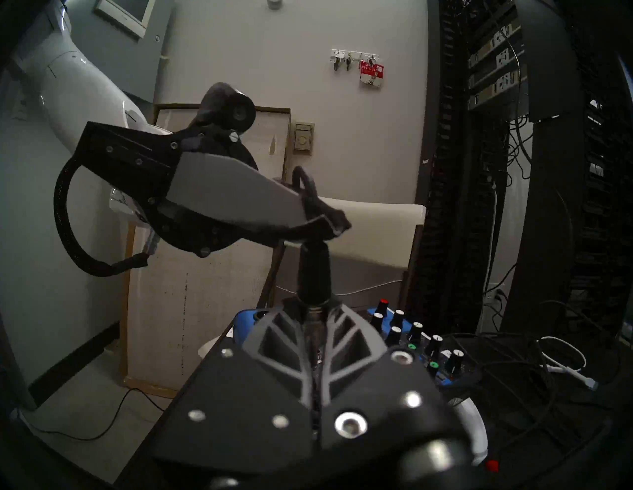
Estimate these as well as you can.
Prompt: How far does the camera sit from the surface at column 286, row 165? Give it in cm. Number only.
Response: 102.5

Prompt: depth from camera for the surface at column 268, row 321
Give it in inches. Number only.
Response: 3.6

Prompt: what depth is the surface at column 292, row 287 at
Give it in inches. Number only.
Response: 44.8

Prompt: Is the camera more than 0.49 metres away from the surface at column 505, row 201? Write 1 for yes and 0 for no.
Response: 1

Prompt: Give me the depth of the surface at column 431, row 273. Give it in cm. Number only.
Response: 103.3

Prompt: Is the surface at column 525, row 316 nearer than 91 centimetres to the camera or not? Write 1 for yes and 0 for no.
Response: 1

